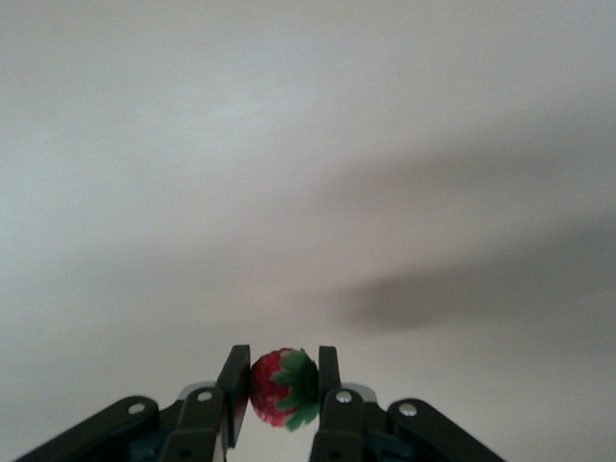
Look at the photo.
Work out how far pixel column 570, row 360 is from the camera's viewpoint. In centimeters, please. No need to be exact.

22

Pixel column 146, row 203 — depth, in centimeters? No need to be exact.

25

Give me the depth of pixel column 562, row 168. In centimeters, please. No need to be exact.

20

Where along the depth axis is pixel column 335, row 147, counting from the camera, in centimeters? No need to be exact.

22

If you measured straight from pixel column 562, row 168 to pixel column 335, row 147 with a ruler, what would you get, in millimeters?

123

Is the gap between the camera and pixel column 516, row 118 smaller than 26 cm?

Yes.

